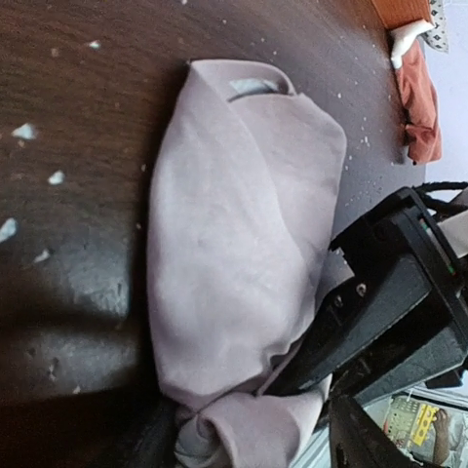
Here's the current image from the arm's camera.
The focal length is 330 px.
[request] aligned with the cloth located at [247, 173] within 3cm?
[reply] No
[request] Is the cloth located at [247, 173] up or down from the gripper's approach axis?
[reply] Up
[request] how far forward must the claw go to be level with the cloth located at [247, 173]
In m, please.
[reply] 0.031m
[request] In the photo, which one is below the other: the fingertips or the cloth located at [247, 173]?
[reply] The fingertips
